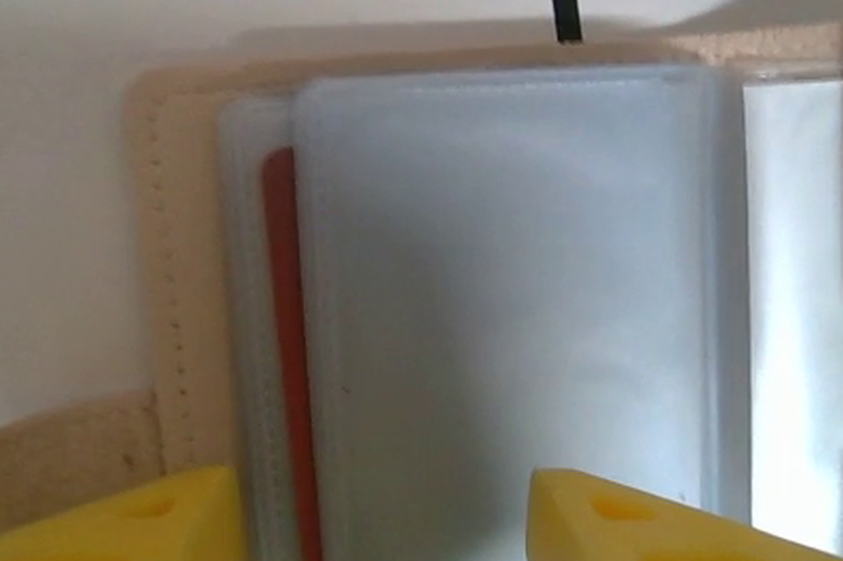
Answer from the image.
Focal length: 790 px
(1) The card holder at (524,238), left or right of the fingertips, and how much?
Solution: 0.02 metres right
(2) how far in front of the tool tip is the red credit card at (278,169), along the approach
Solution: 0.02 metres
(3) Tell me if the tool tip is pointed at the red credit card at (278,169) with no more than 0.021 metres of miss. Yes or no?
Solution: No
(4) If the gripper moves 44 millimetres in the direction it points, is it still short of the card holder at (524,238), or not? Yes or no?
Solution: No
